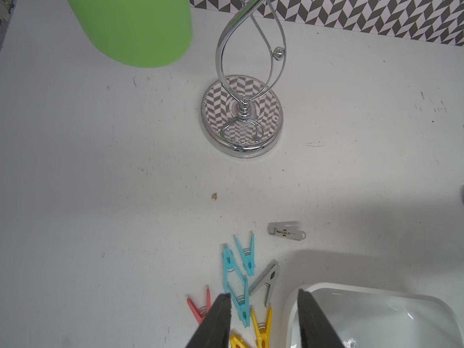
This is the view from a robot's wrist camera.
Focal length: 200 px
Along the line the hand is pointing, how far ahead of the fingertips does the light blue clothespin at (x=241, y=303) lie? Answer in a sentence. Ignoring sideways offset, the light blue clothespin at (x=241, y=303) is ahead of the fingertips along the gripper's pointing direction by 11.4 centimeters.
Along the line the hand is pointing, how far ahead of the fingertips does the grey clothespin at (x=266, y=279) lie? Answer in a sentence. Ignoring sideways offset, the grey clothespin at (x=266, y=279) is ahead of the fingertips along the gripper's pointing direction by 13.6 centimeters.
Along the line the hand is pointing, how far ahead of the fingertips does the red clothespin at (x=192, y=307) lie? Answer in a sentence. Ignoring sideways offset, the red clothespin at (x=192, y=307) is ahead of the fingertips along the gripper's pointing direction by 10.2 centimeters.
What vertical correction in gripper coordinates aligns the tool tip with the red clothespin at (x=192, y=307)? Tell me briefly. Move 17.2 centimeters down.
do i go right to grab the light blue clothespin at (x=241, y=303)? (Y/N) N
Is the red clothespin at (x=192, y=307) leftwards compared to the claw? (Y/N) Y
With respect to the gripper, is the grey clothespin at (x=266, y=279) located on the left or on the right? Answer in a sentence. Relative to the gripper, the grey clothespin at (x=266, y=279) is on the right.
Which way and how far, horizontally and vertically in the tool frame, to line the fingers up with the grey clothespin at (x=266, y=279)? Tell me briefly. You'd move 2.4 centimeters to the right and 16.4 centimeters down.
